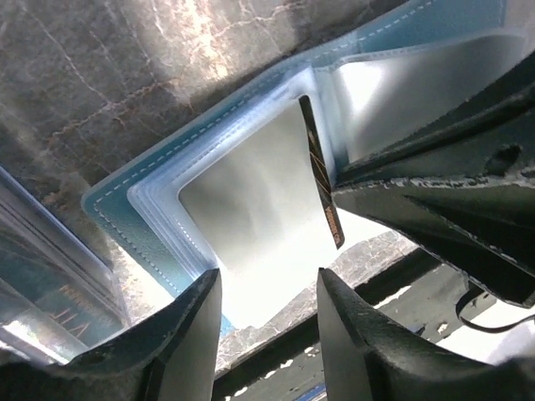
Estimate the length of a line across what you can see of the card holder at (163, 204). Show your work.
Physical size ≈ 16.5 cm
Opposite edges: (150, 273), (513, 30)
Size in the image = √((513 − 150)² + (273 − 30)²) = 437 px
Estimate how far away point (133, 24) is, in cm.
10.6
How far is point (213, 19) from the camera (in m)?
0.114
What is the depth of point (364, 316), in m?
0.098
